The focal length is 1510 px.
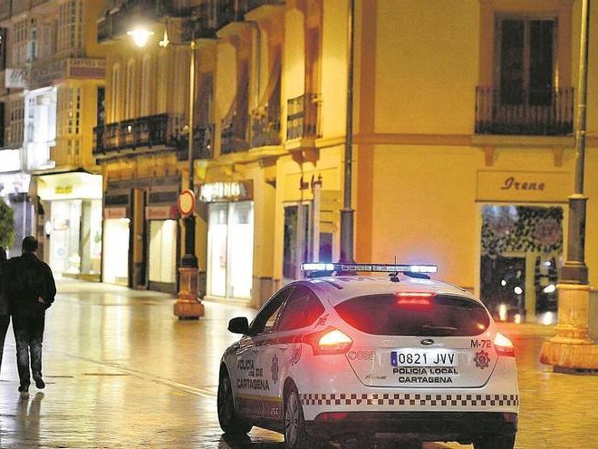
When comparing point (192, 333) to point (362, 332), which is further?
point (192, 333)

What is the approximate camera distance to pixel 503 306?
111 feet

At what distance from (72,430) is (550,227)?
68.7 ft

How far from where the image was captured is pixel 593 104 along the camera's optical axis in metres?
33.2

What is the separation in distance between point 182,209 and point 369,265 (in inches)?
832

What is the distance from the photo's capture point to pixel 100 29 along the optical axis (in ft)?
178

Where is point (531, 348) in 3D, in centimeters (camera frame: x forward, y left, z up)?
(2768, -428, -229)

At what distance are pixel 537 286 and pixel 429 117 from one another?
4522 millimetres

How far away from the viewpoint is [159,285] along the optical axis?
167ft

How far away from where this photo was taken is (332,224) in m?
30.0

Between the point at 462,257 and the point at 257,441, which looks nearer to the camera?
the point at 257,441

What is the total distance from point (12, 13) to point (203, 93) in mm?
23090

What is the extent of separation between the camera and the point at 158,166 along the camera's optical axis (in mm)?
50707

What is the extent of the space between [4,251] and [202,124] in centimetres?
2831

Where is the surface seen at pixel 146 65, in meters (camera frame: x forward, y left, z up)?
(51.12, 5.18, 5.38)

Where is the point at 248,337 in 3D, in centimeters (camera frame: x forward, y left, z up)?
(1399, 47, -105)

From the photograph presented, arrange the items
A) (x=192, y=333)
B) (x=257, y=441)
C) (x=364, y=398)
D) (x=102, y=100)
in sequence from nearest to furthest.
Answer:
1. (x=364, y=398)
2. (x=257, y=441)
3. (x=192, y=333)
4. (x=102, y=100)

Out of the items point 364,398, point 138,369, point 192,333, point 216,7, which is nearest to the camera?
point 364,398

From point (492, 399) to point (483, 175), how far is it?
21.8m

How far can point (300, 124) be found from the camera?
121 ft

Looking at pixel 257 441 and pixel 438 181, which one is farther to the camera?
pixel 438 181

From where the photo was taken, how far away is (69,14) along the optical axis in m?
58.3

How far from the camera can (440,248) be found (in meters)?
33.4
